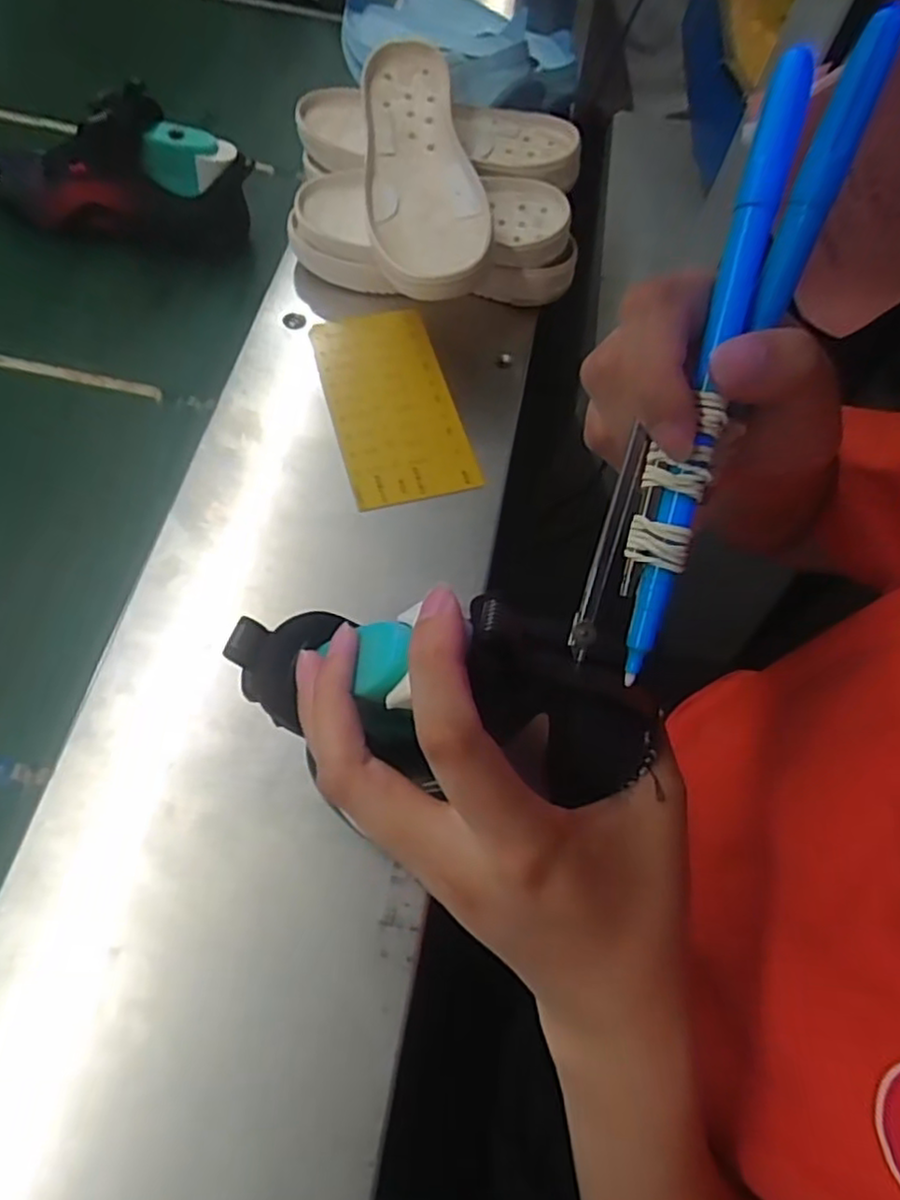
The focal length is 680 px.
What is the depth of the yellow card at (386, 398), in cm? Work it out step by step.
Opposite edges: (365, 315), (421, 501)
True size ≈ 15.7 cm
Size in the image = sqrt((421 - 365)^2 + (501 - 315)^2) = 194 px
Depth = focal length * true size / size in the image = 680 * 15.7 / 194 = 55.0 cm
